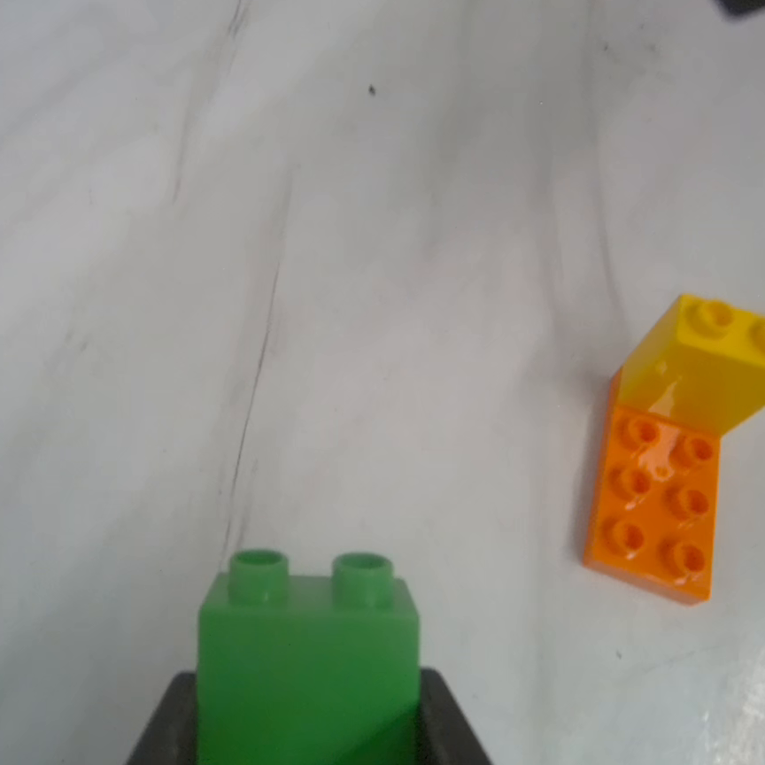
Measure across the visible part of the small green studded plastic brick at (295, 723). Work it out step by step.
Actual size ≈ 3.0 cm
Edge pixels: (197, 721), (414, 727)
Size in pixels = √((414 − 197)² + (727 − 721)²) = 217 px
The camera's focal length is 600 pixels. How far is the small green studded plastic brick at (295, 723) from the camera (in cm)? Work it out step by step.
Depth = focal length × actual size / size in pixels = 600 × 3.0 / 217 = 8.3 cm
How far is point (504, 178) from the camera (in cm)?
24.7
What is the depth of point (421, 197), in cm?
24.5
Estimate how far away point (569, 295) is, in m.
0.220
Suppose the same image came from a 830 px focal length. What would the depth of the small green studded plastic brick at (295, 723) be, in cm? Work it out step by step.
Depth = focal length × actual size / size in pixels = 830 × 3.0 / 217 = 11.5 cm
